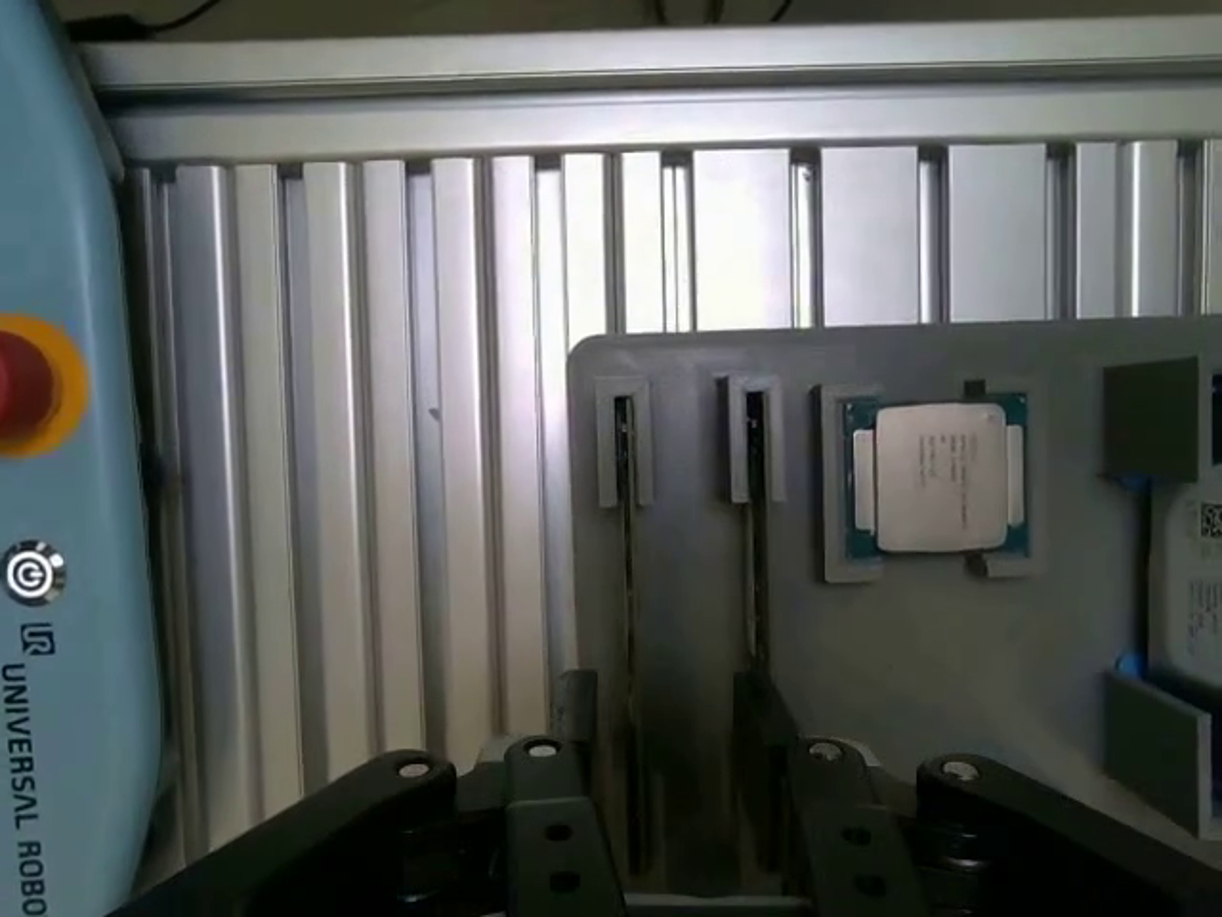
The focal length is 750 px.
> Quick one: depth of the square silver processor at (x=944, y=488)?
roughly 8.4 in
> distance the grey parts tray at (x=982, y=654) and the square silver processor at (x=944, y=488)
roughly 2.2 in
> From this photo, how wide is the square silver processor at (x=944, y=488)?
roughly 1.7 in
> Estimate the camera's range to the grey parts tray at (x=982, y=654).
roughly 9.0 in
